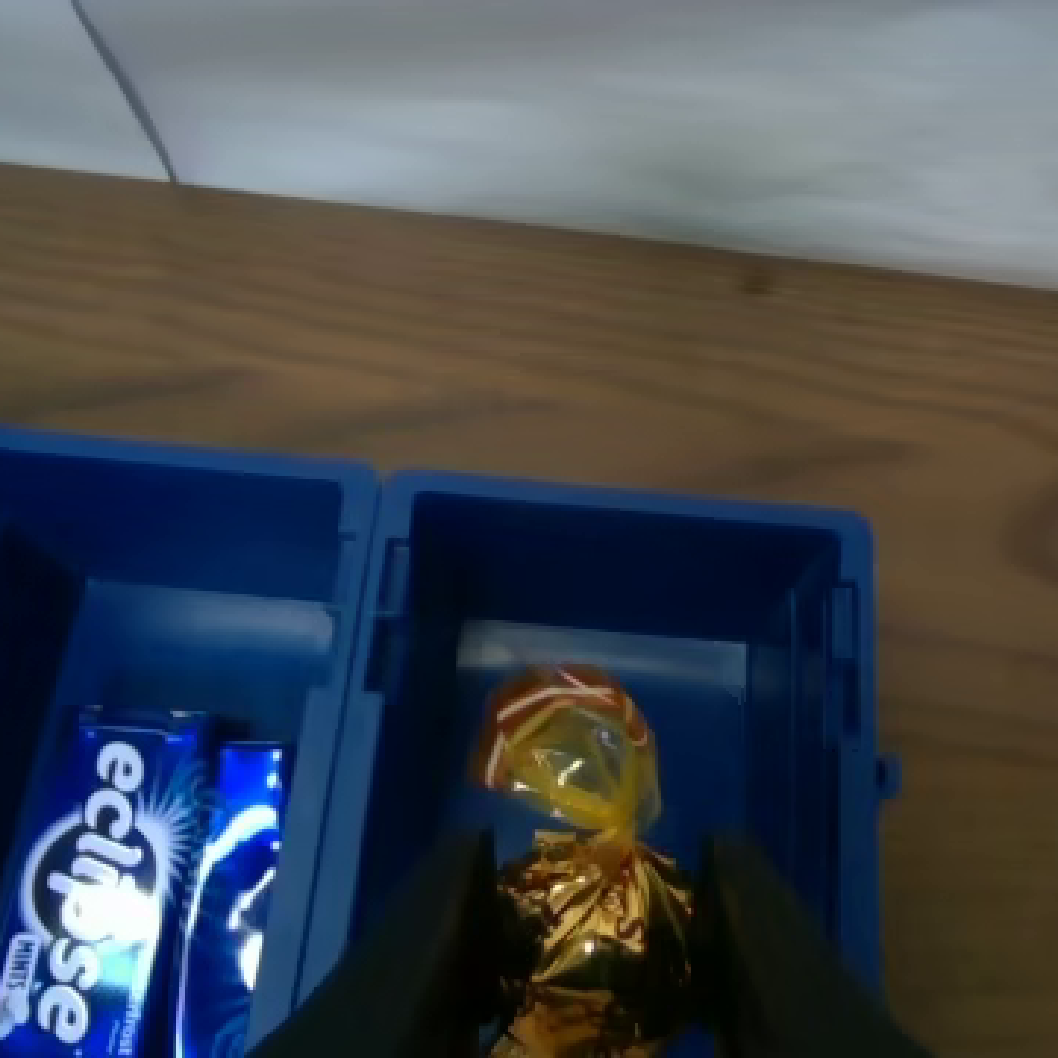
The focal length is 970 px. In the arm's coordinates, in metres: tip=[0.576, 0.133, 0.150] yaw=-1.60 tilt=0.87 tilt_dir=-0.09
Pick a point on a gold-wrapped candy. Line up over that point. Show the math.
Gold-wrapped candy: pixel (598, 894)
Going straight down, the gripper lands at: (617, 833)
Offset right in the picture ≈ -0.003 m
Offset up in the picture ≈ -0.006 m
Picture right, in the arm's axes = (cos(yaw), sin(yaw)) = (cos(-1.60), sin(-1.60)) = (-0.029, -1.000)
Picture up, in the arm's axes = (-sin(yaw), cos(yaw)) = (1.000, -0.029)
Move = offset right × picture right + offset up × picture up = -0.003 × (-0.029, -1.000) + (-0.006) × (1.000, -0.029) = (-0.006, 0.003) m
Goal = tip + move = (0.576, 0.133) + (-0.006, 0.003) = (0.570, 0.136) m
Length of the move = √((-0.006)² + 0.003²) = 0.007 m
Already lined up (within 0.02 m)? 0.007 < 0.02, so yes
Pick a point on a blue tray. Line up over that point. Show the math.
Blue tray: pixel (695, 592)
Going straight down, the gripper lands at: (617, 833)
Offset right in the picture ≈ 0.026 m
Offset up in the picture ≈ 0.066 m
Picture right, in the arm's axes = (cos(yaw), sin(yaw)) = (cos(-1.60), sin(-1.60)) = (-0.029, -1.000)
Picture up, in the arm's axes = (-sin(yaw), cos(yaw)) = (1.000, -0.029)
Move = offset right × picture right + offset up × picture up = 0.026 × (-0.029, -1.000) + 0.066 × (1.000, -0.029) = (0.065, -0.028) m
Goal = tip + move = (0.576, 0.133) + (0.065, -0.028) = (0.641, 0.105) m
Length of the move = √(0.065² + (-0.028)²) = 0.071 m
Already lined up (within 0.02 m)? 0.071 ≥ 0.02, so no
